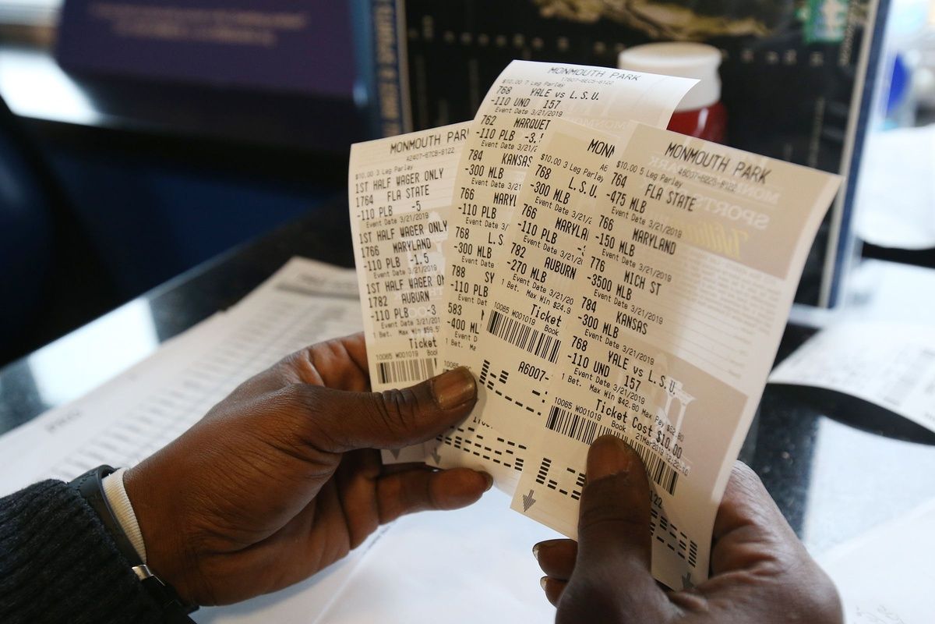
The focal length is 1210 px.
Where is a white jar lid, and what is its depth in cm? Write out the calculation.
Position in the image: (679, 66)
Edges: (626, 48), (720, 83)
Apparent size = √((720 − 626)² + (83 − 48)²) = 100 px
Physical size ≈ 6.0 cm
Depth = focal length × physical size ÷ apparent size = 1210 × 6.0 ÷ 100 = 72.6 cm
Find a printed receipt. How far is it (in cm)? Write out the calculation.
Position in the image: (642, 319)
Edges: (571, 536), (679, 136)
Apparent size = √((679 − 571)² + (536 − 136)²) = 414 px
Physical size ≈ 17.9 cm
Depth = focal length × physical size ÷ apparent size = 1210 × 17.9 ÷ 414 = 52.3 cm
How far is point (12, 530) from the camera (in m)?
0.582
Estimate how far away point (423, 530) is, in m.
0.649
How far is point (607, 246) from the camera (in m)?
0.527
